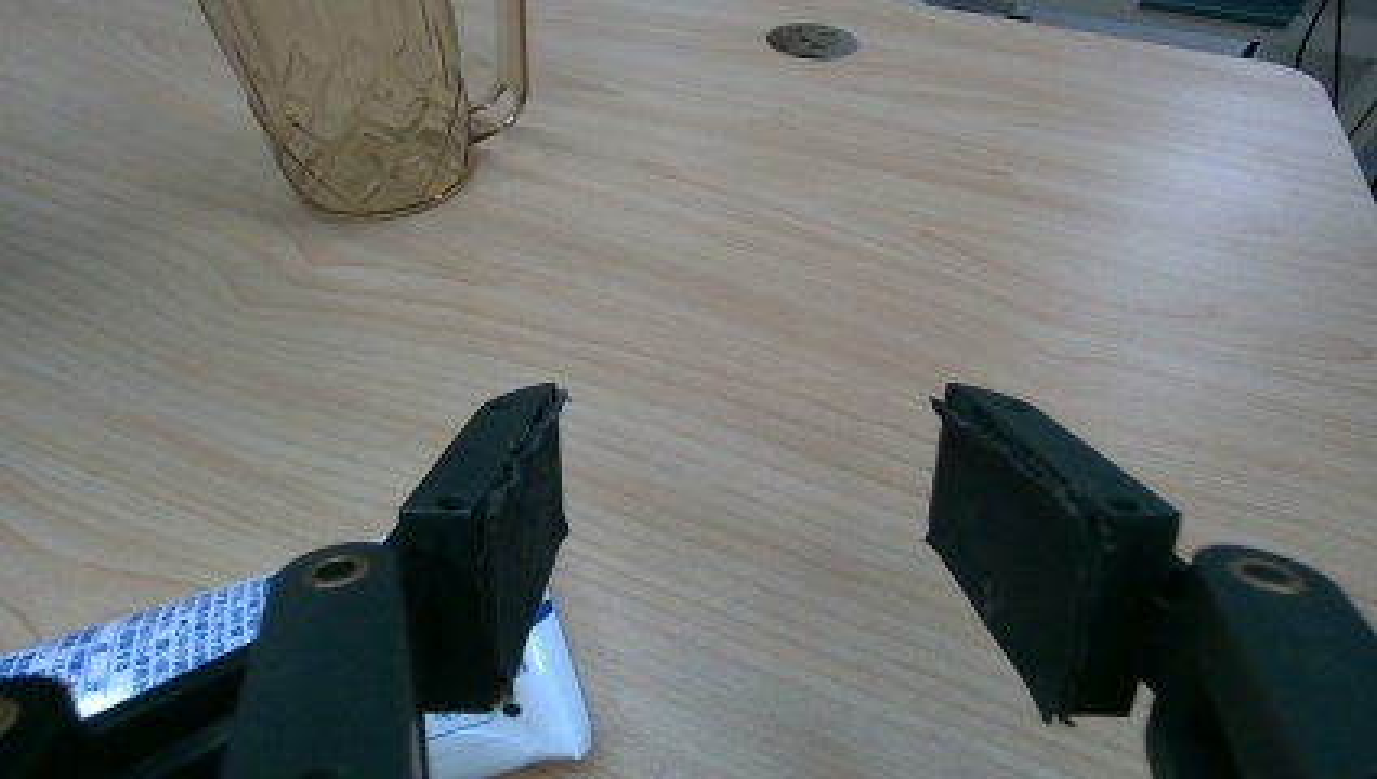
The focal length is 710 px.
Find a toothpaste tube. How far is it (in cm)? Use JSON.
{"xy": [121, 657], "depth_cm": 11.7}
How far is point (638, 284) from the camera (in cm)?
23.6
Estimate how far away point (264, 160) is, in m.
0.28
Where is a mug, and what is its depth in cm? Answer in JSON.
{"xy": [345, 63], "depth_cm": 22.4}
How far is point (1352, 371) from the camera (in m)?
0.21
